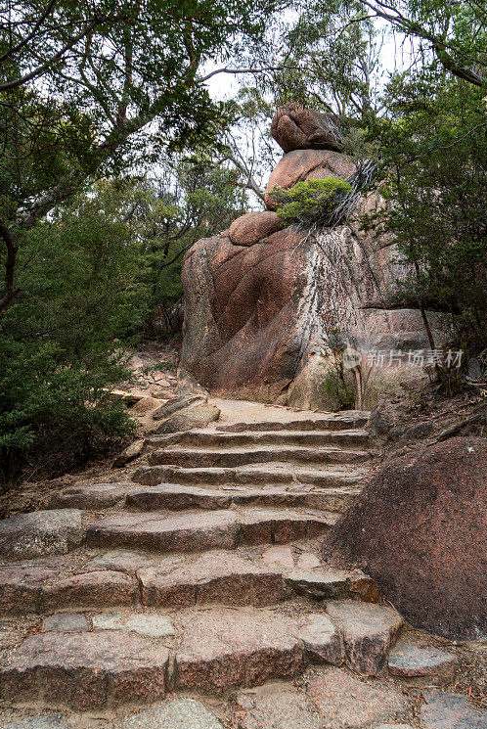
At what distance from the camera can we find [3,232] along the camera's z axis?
9.47 feet

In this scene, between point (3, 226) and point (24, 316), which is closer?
point (3, 226)

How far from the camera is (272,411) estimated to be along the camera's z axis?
6.88 meters

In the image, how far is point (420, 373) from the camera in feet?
20.0

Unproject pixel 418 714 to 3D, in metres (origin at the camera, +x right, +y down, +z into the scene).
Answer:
(0.70, 1.40, 1.91)

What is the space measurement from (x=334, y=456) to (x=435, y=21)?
3782 mm

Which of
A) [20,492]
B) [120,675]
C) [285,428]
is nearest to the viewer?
[120,675]

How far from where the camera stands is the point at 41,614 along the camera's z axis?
2.47m

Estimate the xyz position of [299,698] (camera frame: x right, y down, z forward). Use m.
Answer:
(0.24, 1.41, 2.01)

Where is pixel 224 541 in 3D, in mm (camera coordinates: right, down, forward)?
(-124, 1145, 3050)

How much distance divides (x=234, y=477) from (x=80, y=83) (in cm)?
328

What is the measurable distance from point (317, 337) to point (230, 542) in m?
5.38

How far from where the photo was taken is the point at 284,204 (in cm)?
1005

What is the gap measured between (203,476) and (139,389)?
6441 mm

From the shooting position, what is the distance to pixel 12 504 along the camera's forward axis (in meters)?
4.13

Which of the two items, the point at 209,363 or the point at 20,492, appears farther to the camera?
the point at 209,363

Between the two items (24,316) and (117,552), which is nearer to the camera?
(117,552)

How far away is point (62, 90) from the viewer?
352 cm

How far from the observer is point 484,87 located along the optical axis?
3.63 metres

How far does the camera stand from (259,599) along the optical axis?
2586 mm

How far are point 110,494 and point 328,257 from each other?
20.5 ft

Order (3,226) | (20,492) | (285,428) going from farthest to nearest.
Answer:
(285,428) → (20,492) → (3,226)

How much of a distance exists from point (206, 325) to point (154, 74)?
739cm
